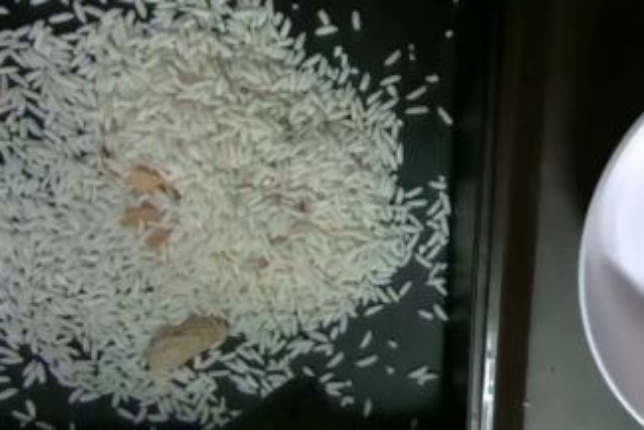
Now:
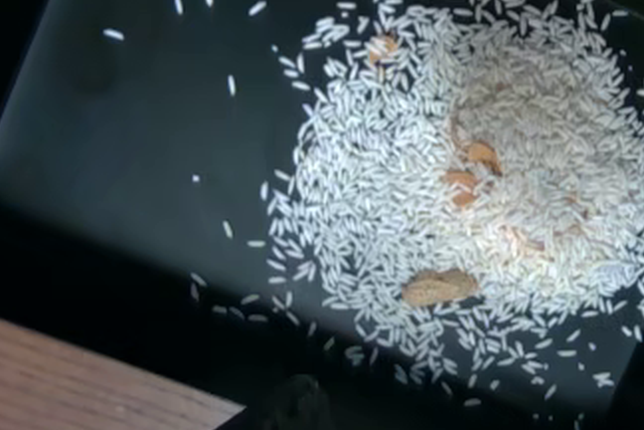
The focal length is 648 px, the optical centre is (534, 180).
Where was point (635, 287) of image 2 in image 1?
[413, 263]
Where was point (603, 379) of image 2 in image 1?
[421, 375]
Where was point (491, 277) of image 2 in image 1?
[238, 310]
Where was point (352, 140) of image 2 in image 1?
[7, 216]
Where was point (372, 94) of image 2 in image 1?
[4, 155]
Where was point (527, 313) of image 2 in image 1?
[301, 334]
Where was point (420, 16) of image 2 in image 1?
[13, 43]
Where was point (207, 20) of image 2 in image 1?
out of view
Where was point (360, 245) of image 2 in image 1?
[77, 326]
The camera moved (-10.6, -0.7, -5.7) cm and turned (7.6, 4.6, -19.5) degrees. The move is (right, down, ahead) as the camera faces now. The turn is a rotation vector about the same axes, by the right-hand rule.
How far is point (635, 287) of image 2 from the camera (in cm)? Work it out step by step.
In image 1: (413, 263)
Lens distortion: small
Corrected for the turn = (413, 263) rotated by (-7.6, -4.6, 19.5) degrees = (319, 297)
Parallax in x = 319 − 635 = -316 px
Pixels from centre = 319 − 534 = -215 px
Depth = (focal length × move right − pixels from centre × move ahead) / parallax = (648 × (-10.6) − (-215) × (-5.7)) / (-316) = (-6868.8 − 1225.5) / (-316) = -8094.3 / (-316) = 25.6 cm
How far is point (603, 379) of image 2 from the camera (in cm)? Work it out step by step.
In image 1: (421, 375)
Lens distortion: small
Corrected for the turn = (421, 375) rotated by (-7.6, -4.6, 19.5) degrees = (282, 414)
Parallax in x = 282 − 603 = -321 px
Pixels from centre = 282 − 534 = -252 px
Depth = (focal length × move right − pixels from centre × move ahead) / parallax = (648 × (-10.6) − (-252) × (-5.7)) / (-321) = (-6868.8 − 1436.4) / (-321) = -8305.2 / (-321) = 25.9 cm
